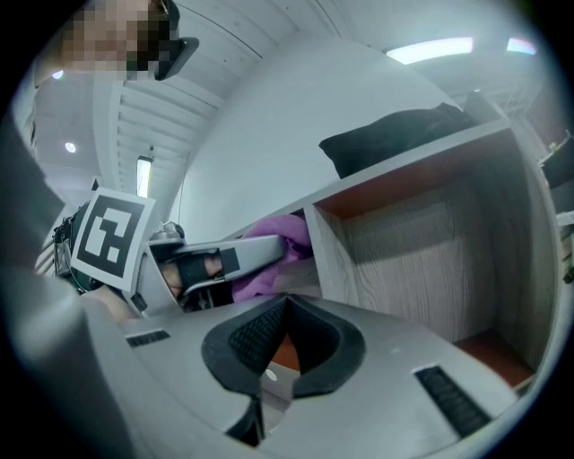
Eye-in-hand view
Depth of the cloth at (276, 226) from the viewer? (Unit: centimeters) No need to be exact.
15 centimeters.

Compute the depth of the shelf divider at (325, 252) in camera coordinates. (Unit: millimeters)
132 millimeters.

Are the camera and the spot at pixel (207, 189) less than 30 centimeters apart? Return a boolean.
False

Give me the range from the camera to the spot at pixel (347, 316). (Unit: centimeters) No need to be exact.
7 centimeters.

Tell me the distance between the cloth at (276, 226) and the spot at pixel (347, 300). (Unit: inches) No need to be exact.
5 inches.

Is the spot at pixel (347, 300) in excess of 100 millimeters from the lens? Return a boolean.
True

